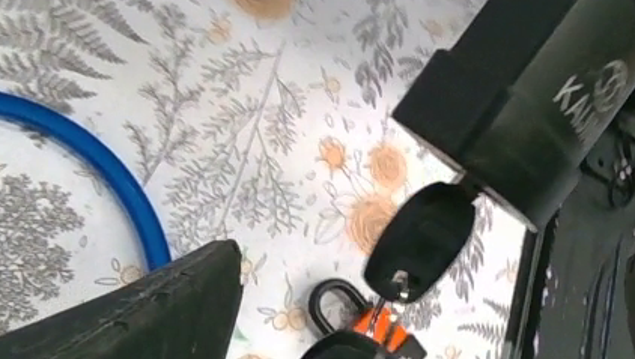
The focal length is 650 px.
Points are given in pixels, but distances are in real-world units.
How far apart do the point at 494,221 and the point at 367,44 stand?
5.96 inches

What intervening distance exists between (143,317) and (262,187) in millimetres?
284

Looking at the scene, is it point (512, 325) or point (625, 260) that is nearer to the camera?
point (512, 325)

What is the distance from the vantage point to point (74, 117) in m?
0.368

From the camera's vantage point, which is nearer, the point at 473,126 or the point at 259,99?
the point at 473,126

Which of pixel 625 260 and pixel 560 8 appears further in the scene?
pixel 625 260

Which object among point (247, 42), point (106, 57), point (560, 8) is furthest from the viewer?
point (247, 42)

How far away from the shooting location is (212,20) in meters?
0.411

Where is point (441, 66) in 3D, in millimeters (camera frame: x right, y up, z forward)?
(24, 21, 120)

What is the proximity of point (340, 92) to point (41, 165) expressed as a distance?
0.177 m

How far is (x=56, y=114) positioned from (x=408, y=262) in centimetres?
27.1

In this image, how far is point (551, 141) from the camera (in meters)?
0.120

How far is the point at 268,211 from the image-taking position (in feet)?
1.278

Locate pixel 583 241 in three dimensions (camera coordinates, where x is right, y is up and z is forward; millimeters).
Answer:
(200, -47, 461)

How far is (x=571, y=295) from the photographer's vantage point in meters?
0.445

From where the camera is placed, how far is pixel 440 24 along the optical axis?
0.474 m

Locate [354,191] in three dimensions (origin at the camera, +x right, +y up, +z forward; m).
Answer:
(0.025, -0.008, 0.412)

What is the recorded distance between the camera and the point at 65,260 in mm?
347

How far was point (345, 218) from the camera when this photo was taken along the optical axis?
404mm

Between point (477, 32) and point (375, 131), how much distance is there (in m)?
0.310

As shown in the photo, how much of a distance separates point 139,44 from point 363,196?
0.158 m

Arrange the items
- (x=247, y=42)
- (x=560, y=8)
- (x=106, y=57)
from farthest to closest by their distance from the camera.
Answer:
(x=247, y=42) → (x=106, y=57) → (x=560, y=8)

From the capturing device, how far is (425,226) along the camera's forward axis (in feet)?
0.440
